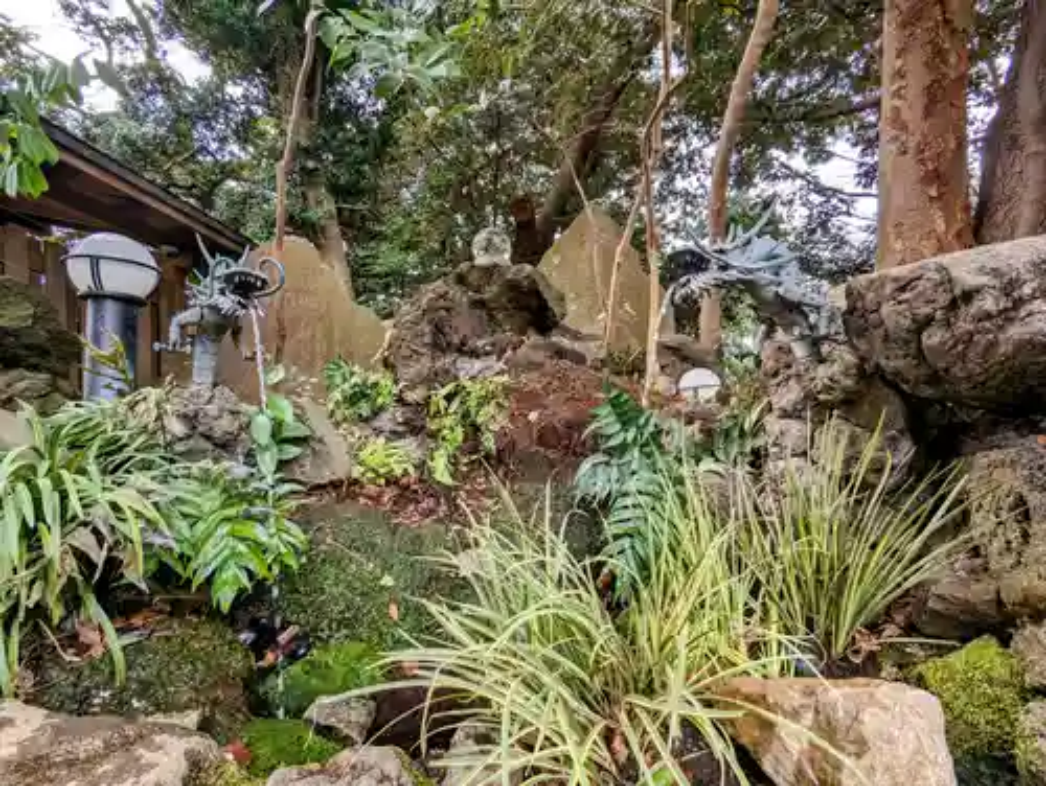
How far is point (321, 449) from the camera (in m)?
2.414
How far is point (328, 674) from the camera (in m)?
1.711
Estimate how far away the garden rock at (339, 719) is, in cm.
155.3
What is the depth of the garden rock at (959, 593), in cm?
154.3
